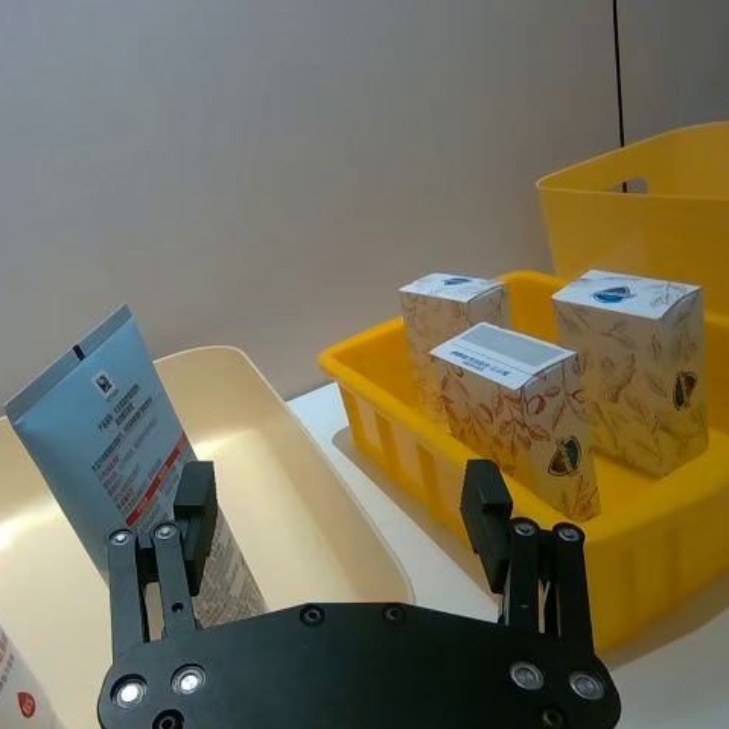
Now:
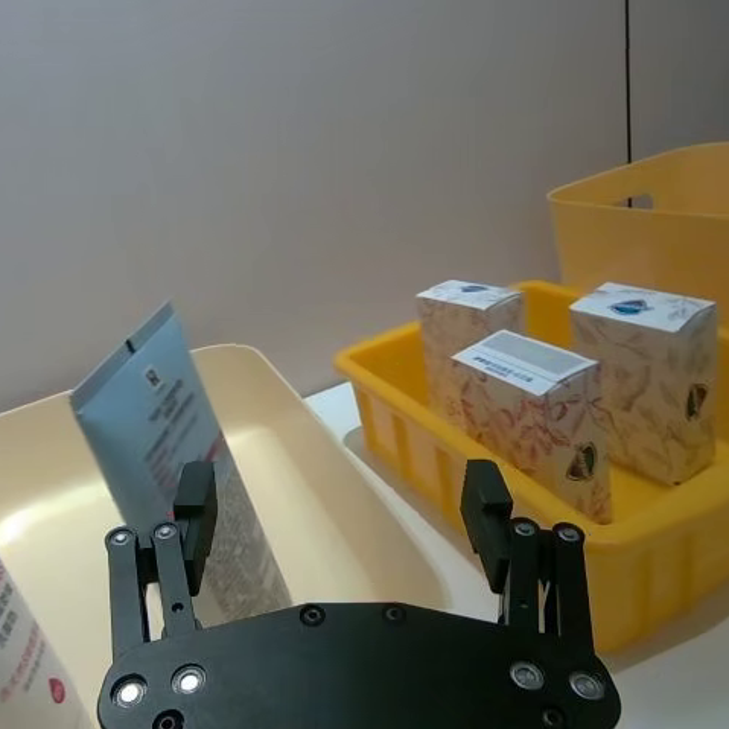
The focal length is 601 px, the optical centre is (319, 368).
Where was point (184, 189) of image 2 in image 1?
[163, 191]
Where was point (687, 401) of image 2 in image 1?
[675, 389]
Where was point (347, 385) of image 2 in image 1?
[333, 385]
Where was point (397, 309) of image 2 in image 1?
[382, 304]
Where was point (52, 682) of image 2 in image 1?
[21, 696]
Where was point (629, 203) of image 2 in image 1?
[624, 188]
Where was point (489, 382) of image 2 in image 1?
[466, 377]
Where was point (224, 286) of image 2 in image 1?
[208, 288]
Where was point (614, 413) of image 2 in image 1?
[601, 404]
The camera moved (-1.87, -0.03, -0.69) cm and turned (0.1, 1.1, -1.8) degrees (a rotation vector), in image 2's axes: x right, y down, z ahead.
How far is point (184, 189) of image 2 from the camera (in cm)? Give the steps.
Same point in image 1: (163, 191)
Lens distortion: small
Without the rotation = (163, 191) rotated by (-0.1, -1.1, 1.8) degrees = (156, 186)
Disparity in x = 156 - 184 = -28 px
Pixels from centre = 156 - 319 = -163 px
Depth = (focal length · move right - pixels from centre · move ahead) / disparity = (601 · (-1.87) - (-163) · (-0.69)) / (-28) = (-1123.87 - 112.47) / (-28) = -1236.34 / (-28) = 44.2 cm
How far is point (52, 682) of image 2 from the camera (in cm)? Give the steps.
Same point in image 1: (21, 696)
Lens distortion: small
Without the rotation = (21, 696) rotated by (-0.1, -1.1, 1.8) degrees = (-4, 691)
Disparity in x = -4 - 52 = -56 px
Pixels from centre = -4 - 319 = -323 px
Depth = (focal length · move right - pixels from centre · move ahead) / disparity = (601 · (-1.87) - (-323) · (-0.69)) / (-56) = (-1123.87 - 222.87) / (-56) = -1346.74 / (-56) = 24.0 cm
